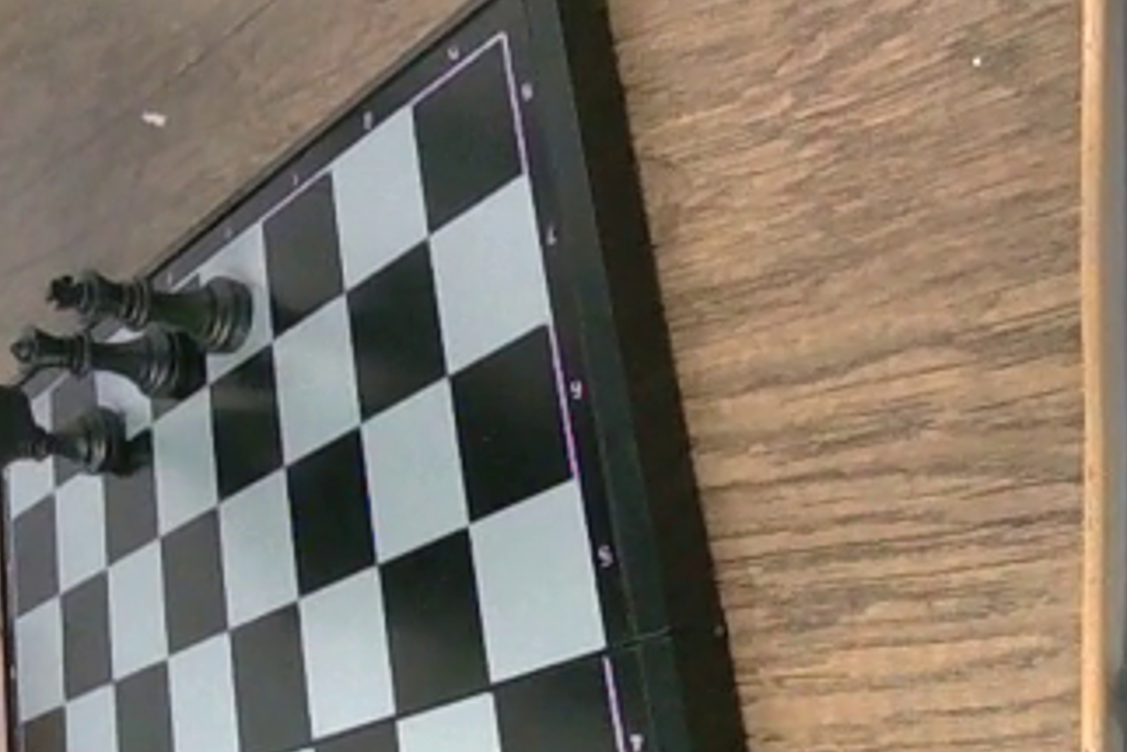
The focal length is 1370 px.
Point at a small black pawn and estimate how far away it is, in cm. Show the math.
Location: (211, 313)
Endpoints: (53, 306), (249, 316)
Apparent size = √((249 - 53)² + (316 - 306)²) = 196 px
Real size ≈ 4.4 cm
Distance = focal length × real size / apparent size = 1370 × 4.4 / 196 = 30.8 cm
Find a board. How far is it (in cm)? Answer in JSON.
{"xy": [404, 561], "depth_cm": 28.5}
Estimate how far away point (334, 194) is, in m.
0.317
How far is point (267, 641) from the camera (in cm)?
31.8
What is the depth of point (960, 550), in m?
0.216
